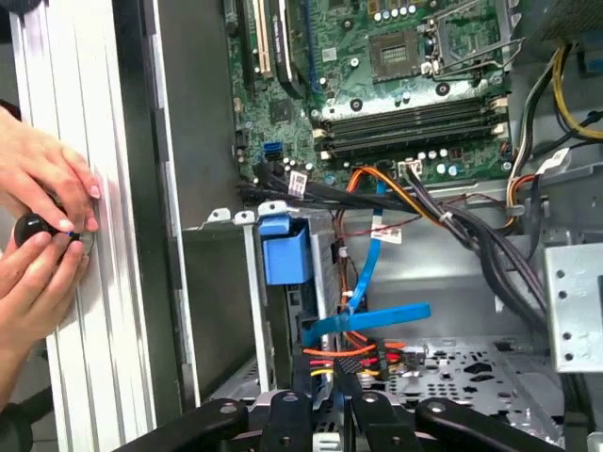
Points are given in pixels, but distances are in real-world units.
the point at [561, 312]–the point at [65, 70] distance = 54 cm
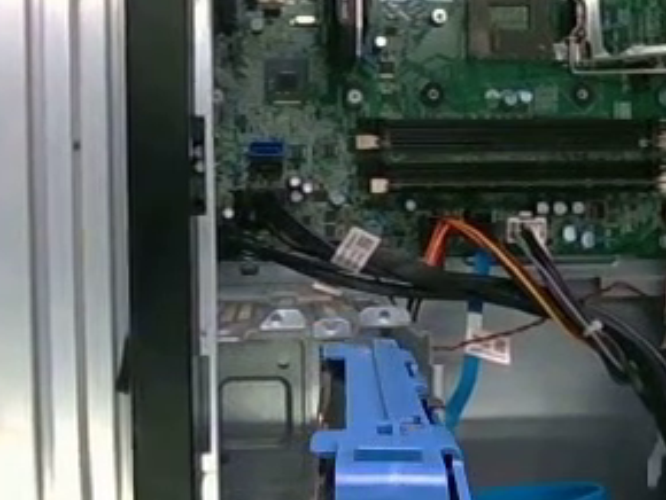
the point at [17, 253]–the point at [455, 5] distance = 25 cm
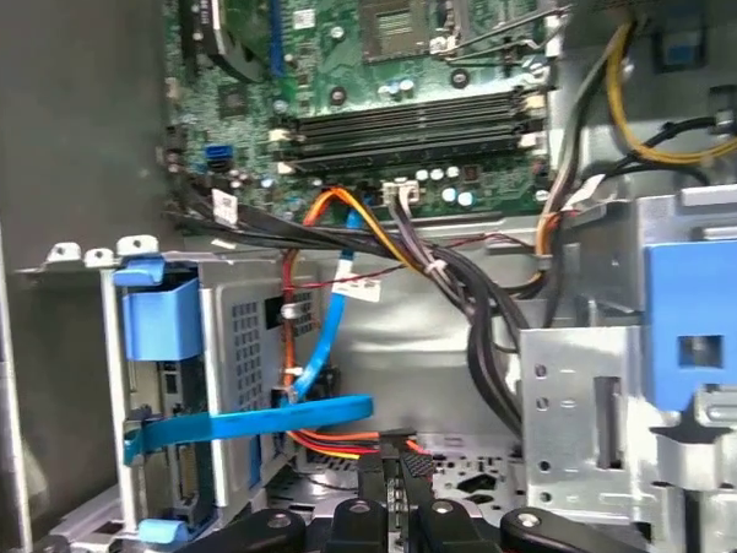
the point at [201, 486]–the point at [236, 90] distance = 25 cm
